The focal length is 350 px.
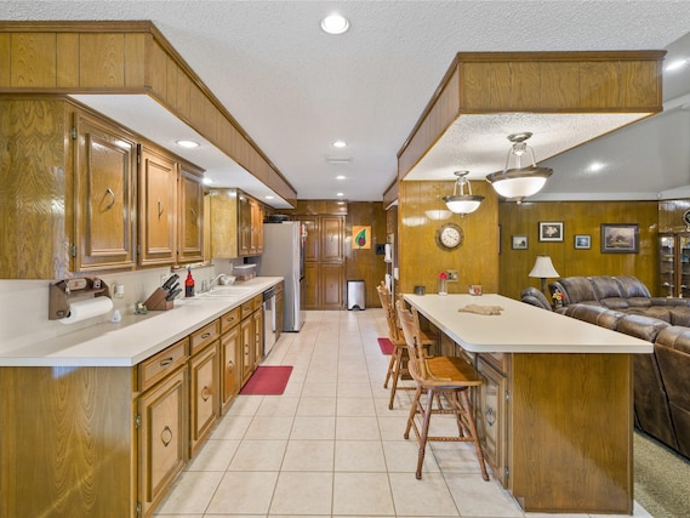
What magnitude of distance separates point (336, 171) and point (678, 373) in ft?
12.7

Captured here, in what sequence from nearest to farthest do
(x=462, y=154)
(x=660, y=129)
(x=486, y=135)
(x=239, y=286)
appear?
(x=486, y=135) → (x=462, y=154) → (x=239, y=286) → (x=660, y=129)

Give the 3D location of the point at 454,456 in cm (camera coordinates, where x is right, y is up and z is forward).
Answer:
(72, -132, 235)

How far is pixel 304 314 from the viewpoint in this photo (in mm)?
7061

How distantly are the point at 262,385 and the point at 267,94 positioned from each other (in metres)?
2.70

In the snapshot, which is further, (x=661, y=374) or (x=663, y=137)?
(x=663, y=137)

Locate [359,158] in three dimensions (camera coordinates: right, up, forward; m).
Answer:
(0.16, 1.17, 4.07)

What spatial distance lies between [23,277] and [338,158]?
311cm

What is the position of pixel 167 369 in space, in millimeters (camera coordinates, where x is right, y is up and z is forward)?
(-978, -608, 1906)

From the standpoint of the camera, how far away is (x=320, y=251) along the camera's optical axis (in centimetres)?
774

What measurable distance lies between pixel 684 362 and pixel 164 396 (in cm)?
297

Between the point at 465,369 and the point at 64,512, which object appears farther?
the point at 465,369

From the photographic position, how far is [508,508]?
189cm

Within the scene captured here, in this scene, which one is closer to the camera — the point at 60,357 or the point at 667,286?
the point at 60,357

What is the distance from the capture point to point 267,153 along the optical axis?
3871 millimetres

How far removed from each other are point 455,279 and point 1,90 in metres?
3.92

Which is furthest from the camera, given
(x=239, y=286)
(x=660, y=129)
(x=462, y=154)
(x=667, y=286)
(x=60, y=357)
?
(x=667, y=286)

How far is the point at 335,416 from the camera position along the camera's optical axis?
9.50ft

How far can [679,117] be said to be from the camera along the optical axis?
5.58 metres

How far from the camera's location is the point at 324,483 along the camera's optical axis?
207cm

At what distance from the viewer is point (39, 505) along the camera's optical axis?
62.4 inches

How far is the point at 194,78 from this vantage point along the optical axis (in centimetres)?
208

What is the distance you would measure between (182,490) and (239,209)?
3024 millimetres
